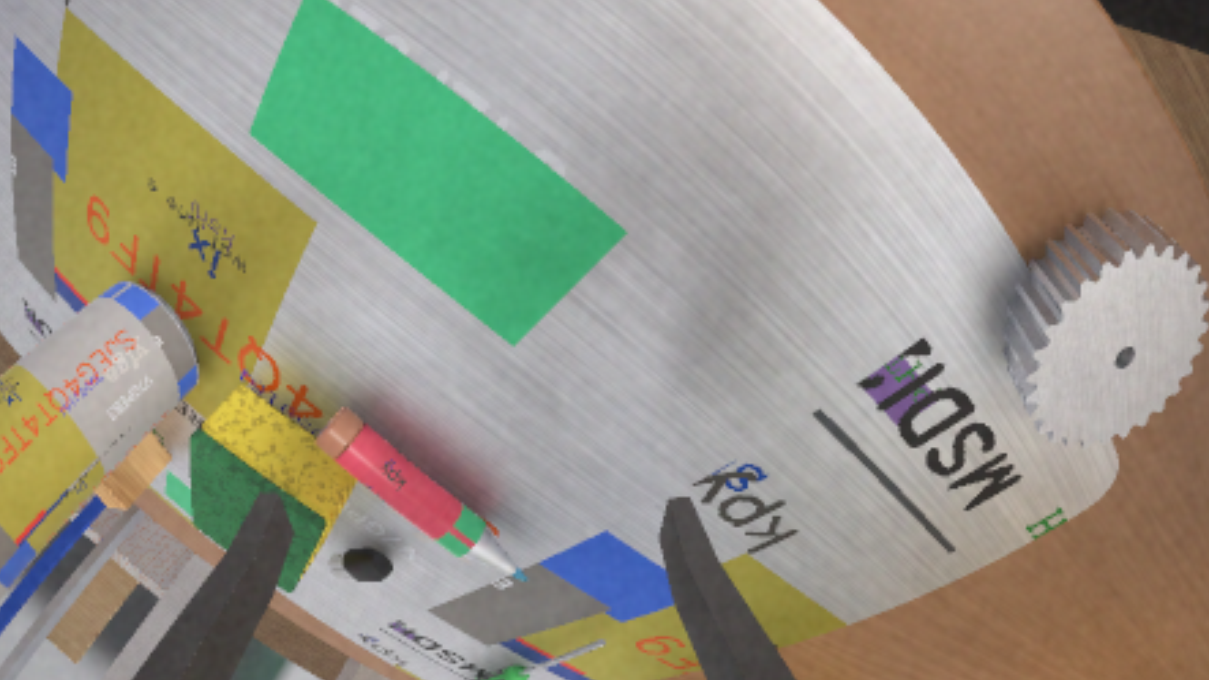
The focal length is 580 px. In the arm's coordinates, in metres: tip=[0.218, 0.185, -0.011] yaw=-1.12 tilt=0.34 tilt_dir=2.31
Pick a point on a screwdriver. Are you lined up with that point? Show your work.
Screwdriver: at (517, 675)
Going straight down, the gripper lands at: (527, 404)
Error right in the image ≈ -0.002 m
Error up in the image ≈ -0.190 m
Image right, in the arm's axes = (cos(yaw), sin(yaw)) = (cos(-1.12), sin(-1.12)) = (0.436, -0.900)
Image up, in the arm's axes = (-sin(yaw), cos(yaw)) = (0.900, 0.436)
Move = error right × image right + error up × image up = -0.002 × (0.436, -0.900) + (-0.190) × (0.900, 0.436) = (-0.172, -0.081) m
New position = tip + move = (0.218, 0.185) + (-0.172, -0.081) = (0.046, 0.104) m
Length of the move = √((-0.172)² + (-0.081)²) = 0.190 m
Lined up (within 0.02 m)? 0.190 ≥ 0.02, so no
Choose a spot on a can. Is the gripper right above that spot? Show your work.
Can: at (36, 446)
Going straight down, the gripper lands at: (527, 404)
Error right in the image ≈ -0.134 m
Error up in the image ≈ 0.001 m
Image right, in the arm's axes = (cos(yaw), sin(yaw)) = (cos(-1.12), sin(-1.12)) = (0.436, -0.900)
Image up, in the arm's axes = (-sin(yaw), cos(yaw)) = (0.900, 0.436)
Move = error right × image right + error up × image up = -0.134 × (0.436, -0.900) + 0.001 × (0.900, 0.436) = (-0.058, 0.121) m
New position = tip + move = (0.218, 0.185) + (-0.058, 0.121) = (0.160, 0.306) m
Length of the move = √((-0.058)² + 0.121²) = 0.134 m
Lined up (within 0.02 m)? 0.134 ≥ 0.02, so no
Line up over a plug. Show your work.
Plug: at (361, 566)
Going straight down, the gripper lands at: (527, 404)
Error right in the image ≈ -0.071 m
Error up in the image ≈ -0.111 m
Image right, in the arm's axes = (cos(yaw), sin(yaw)) = (cos(-1.12), sin(-1.12)) = (0.436, -0.900)
Image up, in the arm's axes = (-sin(yaw), cos(yaw)) = (0.900, 0.436)
Move = error right × image right + error up × image up = -0.071 × (0.436, -0.900) + (-0.111) × (0.900, 0.436) = (-0.131, 0.016) m
New position = tip + move = (0.218, 0.185) + (-0.131, 0.016) = (0.087, 0.201) m
Length of the move = √((-0.131)² + 0.016²) = 0.132 m
Lined up before moving (within 0.02 m)? 0.132 ≥ 0.02, so no
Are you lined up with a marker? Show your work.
Marker: at (410, 492)
Going straight down, the gripper lands at: (527, 404)
Error right in the image ≈ -0.036 m
Error up in the image ≈ -0.039 m
Image right, in the arm's axes = (cos(yaw), sin(yaw)) = (cos(-1.12), sin(-1.12)) = (0.436, -0.900)
Image up, in the arm's axes = (-sin(yaw), cos(yaw)) = (0.900, 0.436)
Move = error right × image right + error up × image up = -0.036 × (0.436, -0.900) + (-0.039) × (0.900, 0.436) = (-0.051, 0.015) m
New position = tip + move = (0.218, 0.185) + (-0.051, 0.015) = (0.167, 0.200) m
Length of the move = √((-0.051)² + 0.015²) = 0.053 m
Lined up (within 0.02 m)? 0.053 ≥ 0.02, so no
